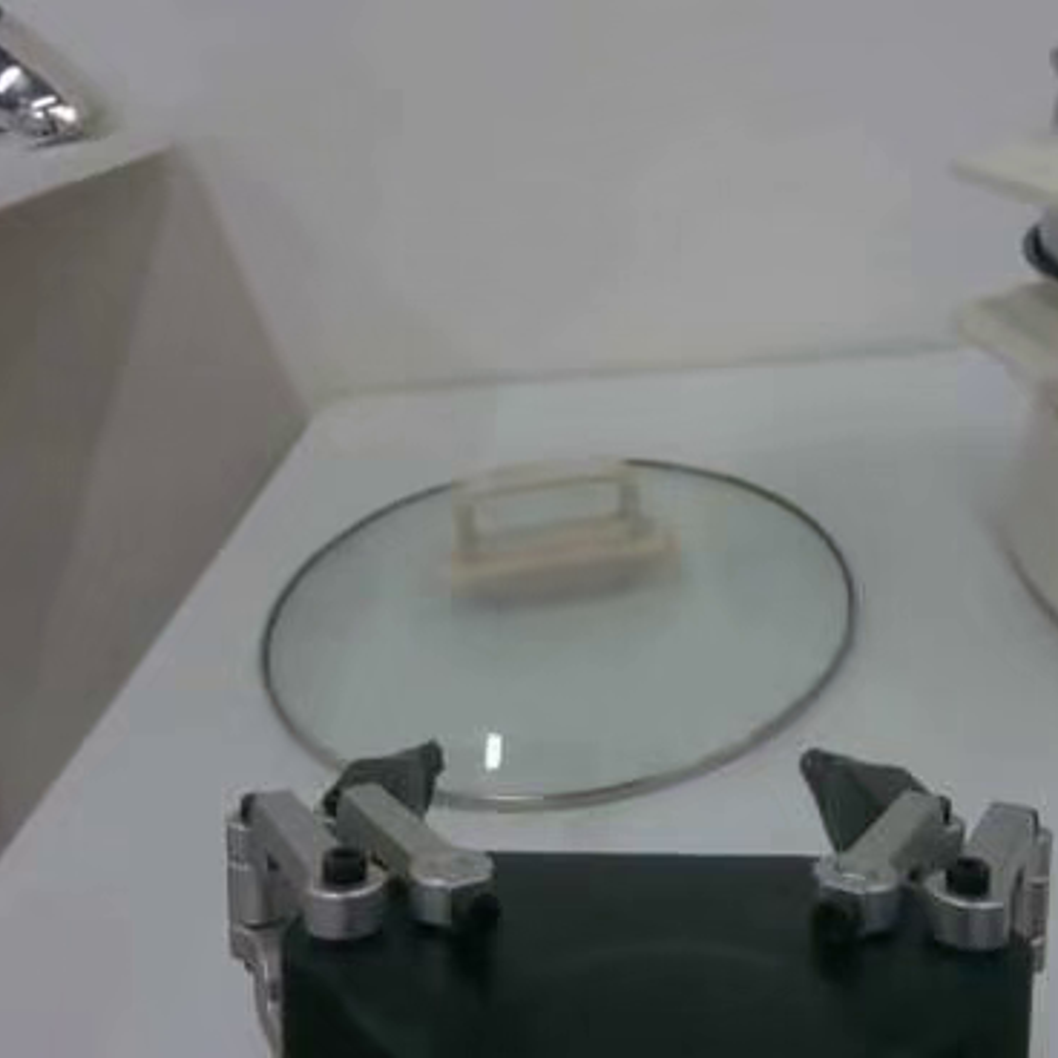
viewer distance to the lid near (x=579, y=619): 44.5cm
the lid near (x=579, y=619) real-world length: 27.1cm
